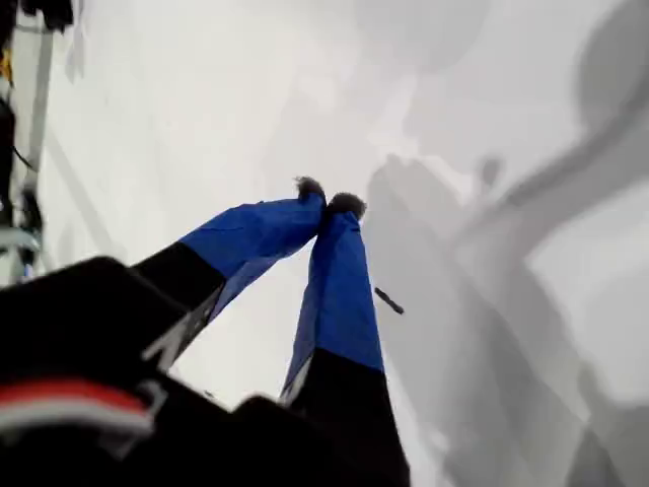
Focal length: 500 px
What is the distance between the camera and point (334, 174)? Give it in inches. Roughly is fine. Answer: It's about 7 inches away.
